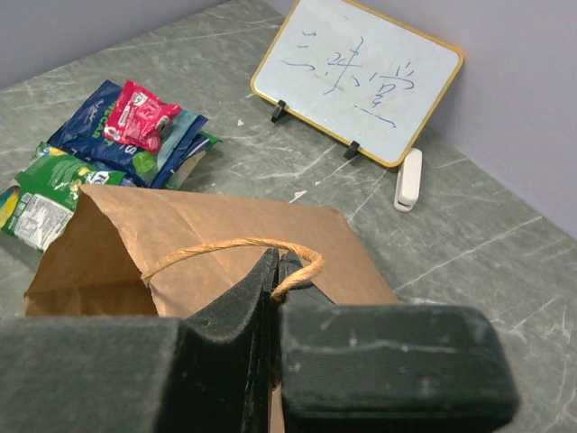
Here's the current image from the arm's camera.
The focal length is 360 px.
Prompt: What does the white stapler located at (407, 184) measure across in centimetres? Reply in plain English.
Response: From the image, the width of the white stapler located at (407, 184) is estimated at 3.2 centimeters.

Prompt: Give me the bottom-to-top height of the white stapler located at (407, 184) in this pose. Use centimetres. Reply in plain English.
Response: In this pose, the height of the white stapler located at (407, 184) is 4.0 centimeters.

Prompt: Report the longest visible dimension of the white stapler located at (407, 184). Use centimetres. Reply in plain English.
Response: Measured along its longest side, the white stapler located at (407, 184) is about 10.3 centimeters.

